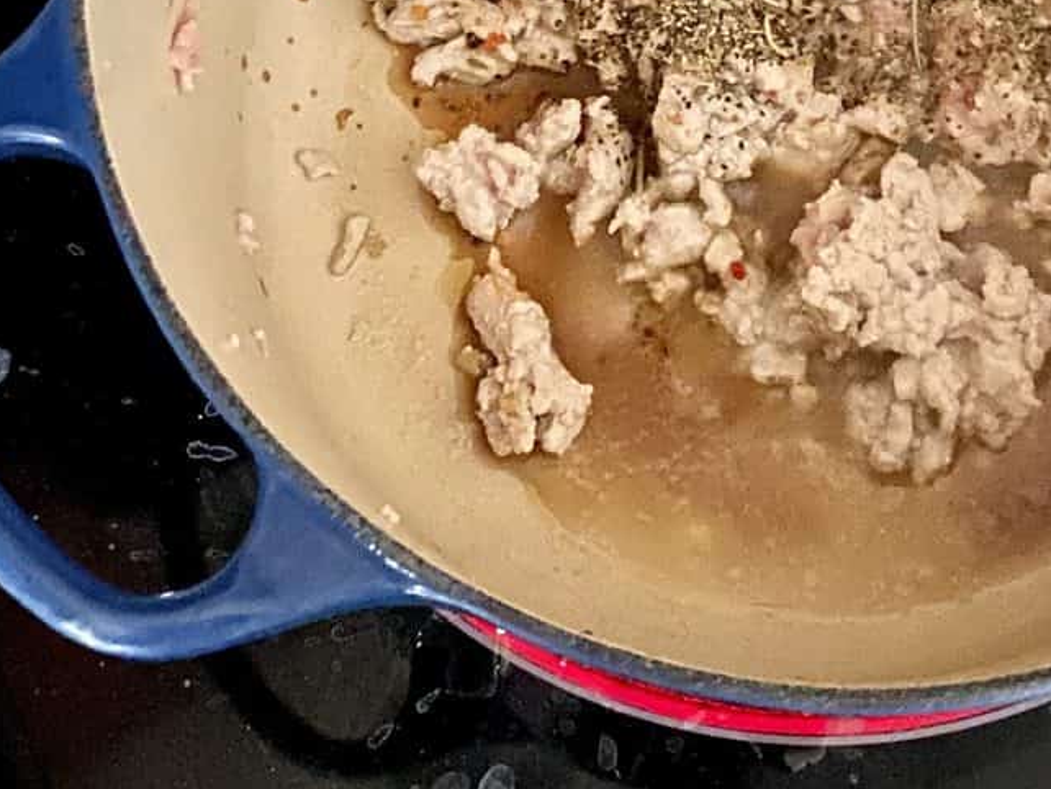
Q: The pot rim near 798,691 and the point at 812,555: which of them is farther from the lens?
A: The farther one is the point at 812,555.
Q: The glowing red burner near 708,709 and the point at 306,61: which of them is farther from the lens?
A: The farther one is the point at 306,61.
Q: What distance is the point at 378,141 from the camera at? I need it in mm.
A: Estimated at 599 mm.
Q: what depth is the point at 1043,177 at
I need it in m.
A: Roughly 0.590 m from the viewpoint.
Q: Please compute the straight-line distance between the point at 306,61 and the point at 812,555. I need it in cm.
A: 15.7 cm or so.
